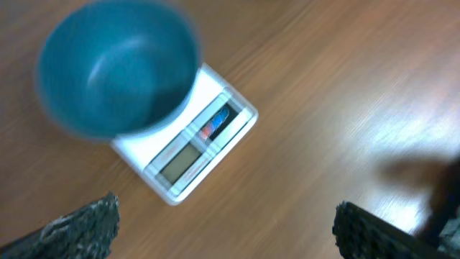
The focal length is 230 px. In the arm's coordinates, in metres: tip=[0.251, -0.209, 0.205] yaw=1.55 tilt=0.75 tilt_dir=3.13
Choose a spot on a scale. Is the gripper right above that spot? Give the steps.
Scale: pixel (173, 154)
Where the gripper would land: (231, 203)
Offset right in the image: about -0.073 m
Offset up in the image: about 0.060 m
Image right, in the arm's axes = (cos(yaw), sin(yaw)) = (cos(1.55), sin(1.55)) = (0.021, 1.000)
Image up, in the arm's axes = (-sin(yaw), cos(yaw)) = (-1.000, 0.021)
Move = offset right * image right + offset up * image up = -0.073 * (0.021, 1.000) + 0.060 * (-1.000, 0.021) = (-0.062, -0.072) m
Goal = tip + move = (0.251, -0.209) + (-0.062, -0.072) = (0.189, -0.281) m
Distance to move = sqrt((-0.062)^2 + (-0.072)^2) = 0.095 m
Lined up (within 0.02 m)? 0.095 >= 0.02, so no
